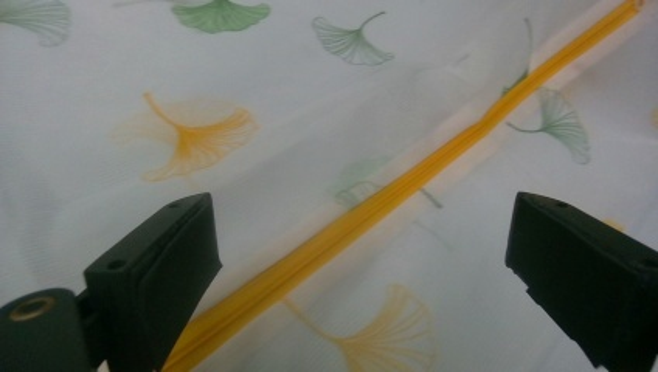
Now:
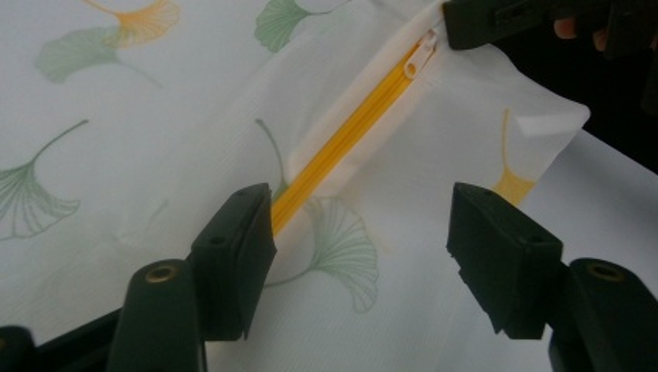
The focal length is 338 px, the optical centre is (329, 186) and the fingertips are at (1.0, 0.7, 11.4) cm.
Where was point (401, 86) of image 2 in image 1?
[628, 15]
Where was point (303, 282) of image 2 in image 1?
[536, 137]
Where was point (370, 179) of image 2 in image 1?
[585, 85]
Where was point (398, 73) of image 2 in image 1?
[628, 5]
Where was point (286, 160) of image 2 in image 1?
[531, 56]
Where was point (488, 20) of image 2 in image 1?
out of view
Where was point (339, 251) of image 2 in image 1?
[559, 127]
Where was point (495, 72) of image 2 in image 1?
out of view
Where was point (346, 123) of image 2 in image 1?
[580, 35]
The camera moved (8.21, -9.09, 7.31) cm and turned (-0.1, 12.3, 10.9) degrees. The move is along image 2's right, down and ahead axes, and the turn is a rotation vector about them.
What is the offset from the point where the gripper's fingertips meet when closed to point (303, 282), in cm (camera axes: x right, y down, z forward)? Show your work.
In image 1: (536, 137)
Lens distortion: small
Without the rotation = (536, 137) rotated by (0.1, -12.3, -10.9) degrees = (436, 113)
Disparity in y = 113 - 282 = -169 px
Pixels from centre = 113 - 186 = -73 px
Depth = (focal length * move down - pixels from centre * move ahead) / disparity = (338 * (-9.09) - (-73) * 7.31) / (-169) = (-3072.42 - (-533.63)) / (-169) = -2538.79 / (-169) = 15.0 cm
Right of the camera = (x - centre x) * depth / focal length = (303 - 329) * 15.0 / 338 = -1.2 cm
Down from the camera = (y - centre y) * depth / focal length = (282 - 186) * 15.0 / 338 = 4.3 cm
From the fingertips = (right, down, depth) - fingertips = (-1.2, 4.3, 15.0) - (1.0, 0.7, 11.4) = (-2.2, 3.6, 3.6) cm
If I closed now, would that point be between the fingertips? no
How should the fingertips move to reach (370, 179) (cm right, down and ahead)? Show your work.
In image 1: (585, 85)
Lens distortion: small
Without the rotation = (585, 85) rotated by (0.1, -12.3, -10.9) degrees = (466, 61)
Disparity in y = 61 - 179 = -118 px
Pixels from centre = 61 - 186 = -125 px
Depth = (focal length * move down - pixels from centre * move ahead) / disparity = (338 * (-9.09) - (-125) * 7.31) / (-118) = (-3072.42 - (-913.75)) / (-118) = -2158.67 / (-118) = 18.3 cm
Right of the camera = (x - centre x) * depth / focal length = (370 - 329) * 18.3 / 338 = 2.2 cm
Down from the camera = (y - centre y) * depth / focal length = (179 - 186) * 18.3 / 338 = -0.4 cm
From the fingertips = (right, down, depth) - fingertips = (2.2, -0.4, 18.3) - (1.0, 0.7, 11.4) = (1.2, -1.1, 6.9) cm
If I closed now, would that point be between the fingertips? no
